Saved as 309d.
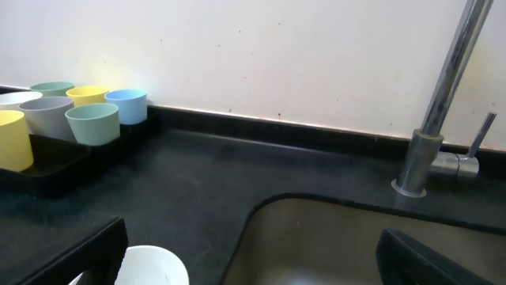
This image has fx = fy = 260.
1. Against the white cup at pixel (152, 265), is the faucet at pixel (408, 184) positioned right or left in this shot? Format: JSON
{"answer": "right"}
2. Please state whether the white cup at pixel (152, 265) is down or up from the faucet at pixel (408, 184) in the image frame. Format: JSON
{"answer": "down"}
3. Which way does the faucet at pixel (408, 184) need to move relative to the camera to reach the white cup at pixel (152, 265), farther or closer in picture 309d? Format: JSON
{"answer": "closer"}
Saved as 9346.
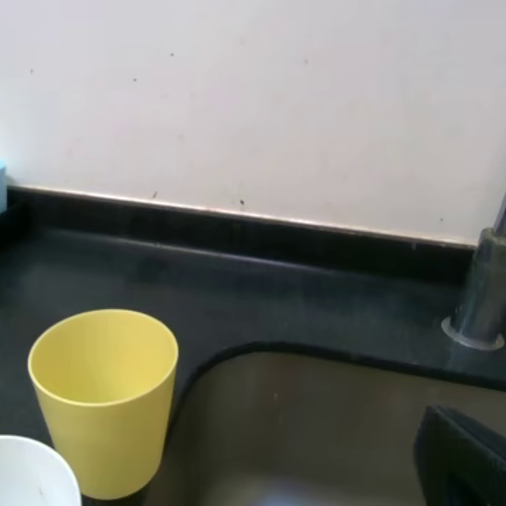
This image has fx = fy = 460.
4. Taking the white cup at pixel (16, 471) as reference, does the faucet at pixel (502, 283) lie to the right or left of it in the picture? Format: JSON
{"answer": "right"}
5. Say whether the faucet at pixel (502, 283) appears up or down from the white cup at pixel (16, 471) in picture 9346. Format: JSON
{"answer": "up"}
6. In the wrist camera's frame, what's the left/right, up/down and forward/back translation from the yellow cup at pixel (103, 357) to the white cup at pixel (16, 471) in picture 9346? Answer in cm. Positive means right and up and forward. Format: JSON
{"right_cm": -3.7, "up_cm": -5.0, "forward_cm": -3.9}
